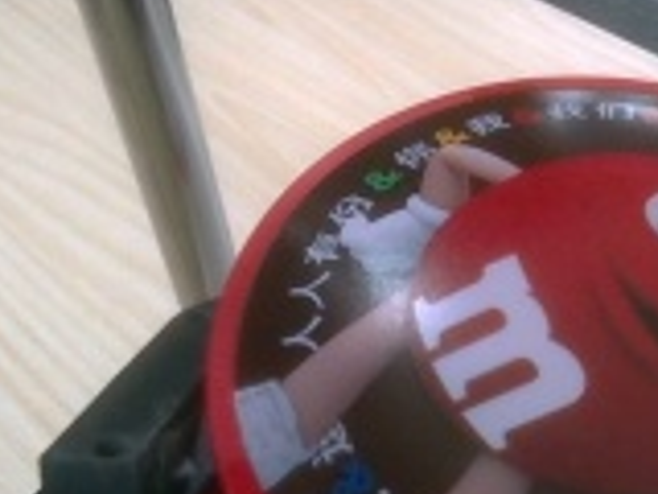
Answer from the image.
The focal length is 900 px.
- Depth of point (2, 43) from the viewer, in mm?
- About 462 millimetres.
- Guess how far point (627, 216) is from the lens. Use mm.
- About 81 millimetres.
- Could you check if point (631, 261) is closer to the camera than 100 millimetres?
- Yes.
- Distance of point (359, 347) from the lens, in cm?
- About 8 centimetres.
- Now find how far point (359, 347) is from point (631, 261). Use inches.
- About 1 inch.
